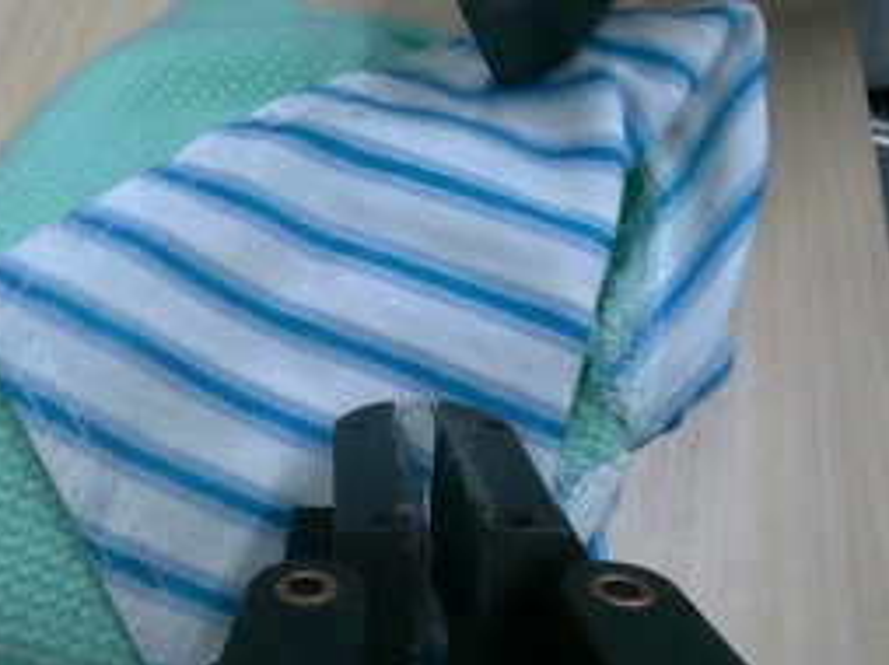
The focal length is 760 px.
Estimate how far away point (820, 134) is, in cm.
20.1
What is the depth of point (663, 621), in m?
0.07
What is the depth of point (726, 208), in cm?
11.5
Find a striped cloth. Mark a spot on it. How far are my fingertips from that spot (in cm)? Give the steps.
Where the fingertips would meet: at (415, 470), depth ≈ 11.4 cm
Striped cloth: at (383, 246), depth ≈ 10.7 cm
Ahead = object depth - fingertip depth = 10.7 - 11.4 = -0.7 cm
Right of the fingertips ≈ -0.5 cm
Down from the fingertips ≈ -3.2 cm
Distance = √(ahead² + right² + down²) = √((-0.7)² + (-0.5)² + (-3.2)²) = 3.3 cm
